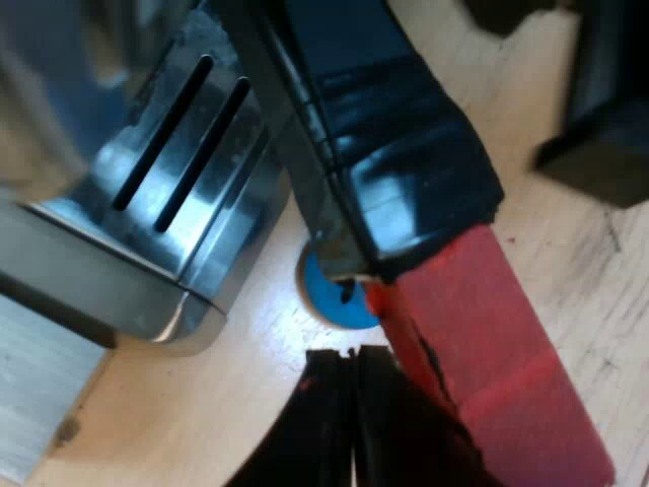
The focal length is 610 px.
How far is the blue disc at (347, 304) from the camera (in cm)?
27.8
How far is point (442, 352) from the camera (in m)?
0.08
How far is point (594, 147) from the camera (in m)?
0.10
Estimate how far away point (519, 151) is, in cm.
32.5
